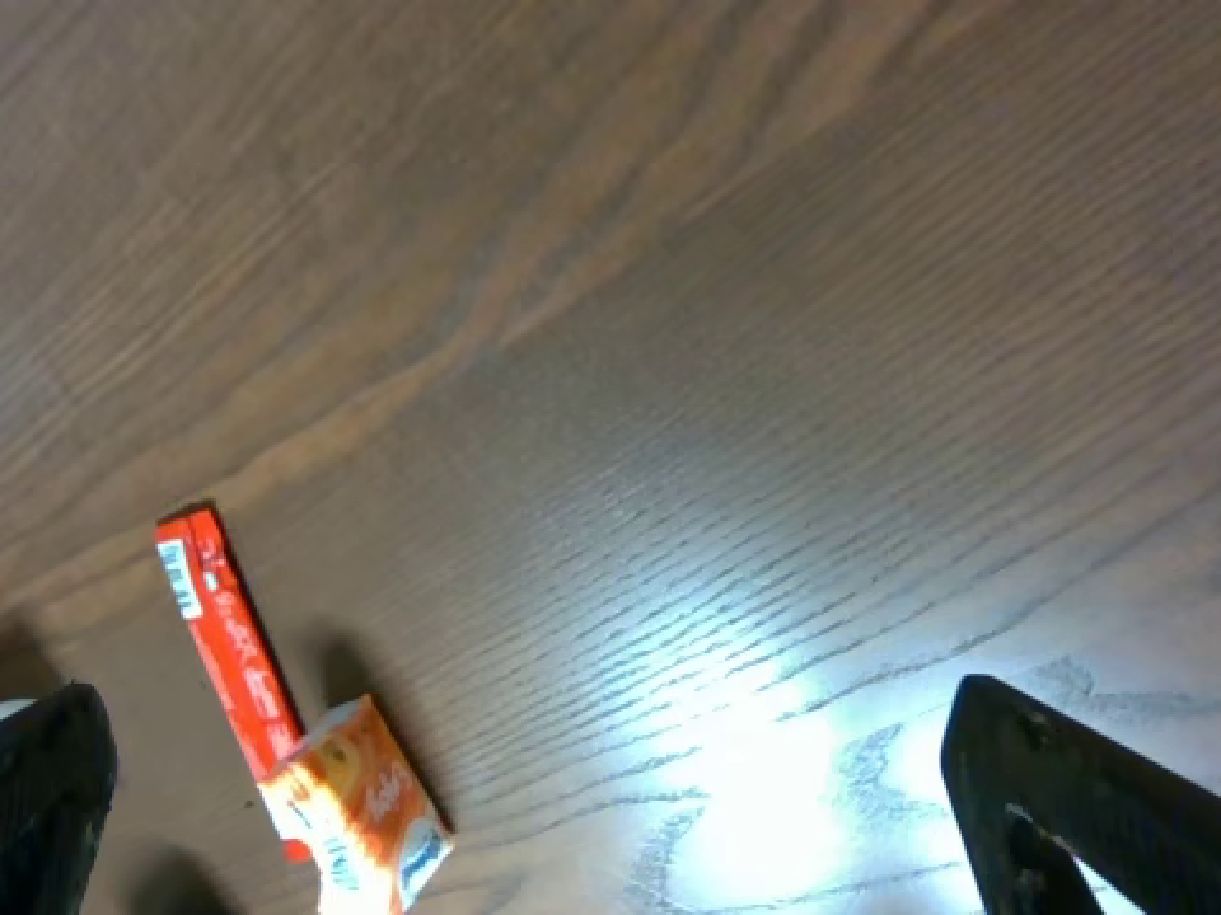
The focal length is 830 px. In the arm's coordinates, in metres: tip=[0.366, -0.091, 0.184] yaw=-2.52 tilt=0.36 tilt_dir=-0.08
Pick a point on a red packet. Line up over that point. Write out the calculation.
Red packet: at (212, 596)
Going straight down, the gripper lands at: (677, 449)
Error right in the image ≈ -0.185 m
Error up in the image ≈ -0.071 m
Image right, in the arm's axes = (cos(yaw), sin(yaw)) = (cos(-2.52), sin(-2.52)) = (-0.813, -0.582)
Image up, in the arm's axes = (-sin(yaw), cos(yaw)) = (0.582, -0.813)
Move = error right · image right + error up · image up = -0.185 · (-0.813, -0.582) + (-0.071) · (0.582, -0.813) = (0.109, 0.165) m
Goal = tip + move = (0.366, -0.091) + (0.109, 0.165) = (0.475, 0.074) m
Length of the move = √(0.109² + 0.165²) = 0.198 m
Lined up before the move (within 0.02 m)? 0.198 ≥ 0.02, so no
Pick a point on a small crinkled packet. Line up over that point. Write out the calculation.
Small crinkled packet: at (349, 801)
Going straight down, the gripper lands at: (677, 449)
Error right in the image ≈ -0.108 m
Error up in the image ≈ -0.128 m
Image right, in the arm's axes = (cos(yaw), sin(yaw)) = (cos(-2.52), sin(-2.52)) = (-0.813, -0.582)
Image up, in the arm's axes = (-sin(yaw), cos(yaw)) = (0.582, -0.813)
Move = error right · image right + error up · image up = -0.108 · (-0.813, -0.582) + (-0.128) · (0.582, -0.813) = (0.013, 0.167) m
Goal = tip + move = (0.366, -0.091) + (0.013, 0.167) = (0.379, 0.076) m
Length of the move = √(0.013² + 0.167²) = 0.168 m
Lined up before the move (within 0.02 m)? 0.168 ≥ 0.02, so no
